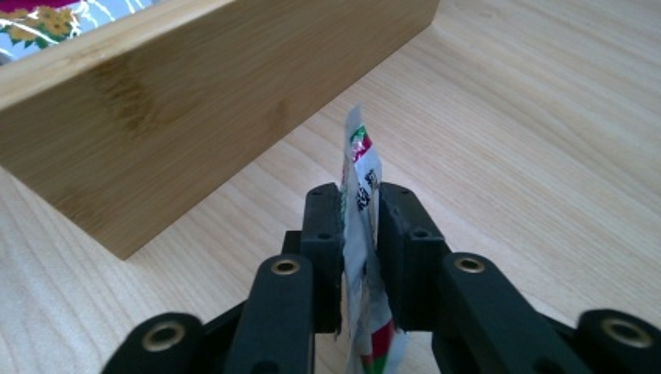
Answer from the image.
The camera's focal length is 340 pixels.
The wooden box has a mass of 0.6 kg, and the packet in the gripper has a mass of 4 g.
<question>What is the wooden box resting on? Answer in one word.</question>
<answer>Table</answer>
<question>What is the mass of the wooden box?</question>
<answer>0.6 kg</answer>
<question>Compare the point at (x=335, y=246) with the point at (x=217, y=61): which one is closer to the camera? Tell me briefly.</question>
<answer>The point at (x=335, y=246) sits closer.</answer>
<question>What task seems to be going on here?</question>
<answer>A gripper seems to be moving a small packet near a wooden box, perhaps to put it in or after taking it out.</answer>
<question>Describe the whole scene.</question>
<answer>A black two-fingered gripper holds a thin, mostly white packet with red and green markings upright above a light wood-grain surface. At the upper left is part of a wooden box, and something with a colourful floral pattern shows at the top left corner.</answer>
<question>Which sits closer to the camera, the point at (x=50, y=253) or the point at (x=387, y=142), in this frame? Tell me briefly.</question>
<answer>the point at (x=50, y=253)</answer>
<question>Given 5.1 cm, is the spot at (x=359, y=234) nearer the camera than that?</question>
<answer>No.</answer>
